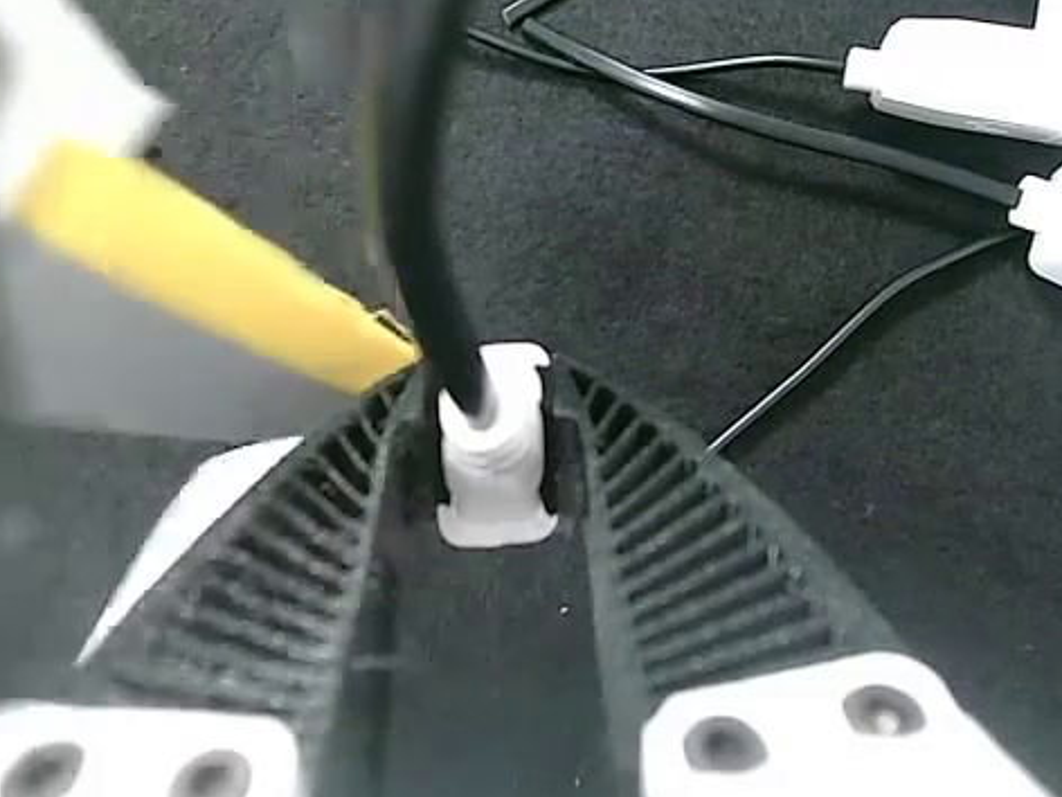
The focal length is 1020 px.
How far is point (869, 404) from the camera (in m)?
0.225
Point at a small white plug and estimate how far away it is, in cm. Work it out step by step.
Location: (493, 462)
Opposite edges: (487, 347), (498, 545)
Size in the image = √((498 - 487)² + (545 - 347)²) = 198 px
True size ≈ 2.7 cm
Distance from the camera = focal length · true size / size in the image = 1020 · 2.7 / 198 = 13.9 cm
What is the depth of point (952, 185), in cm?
24.0
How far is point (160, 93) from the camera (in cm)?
26.8
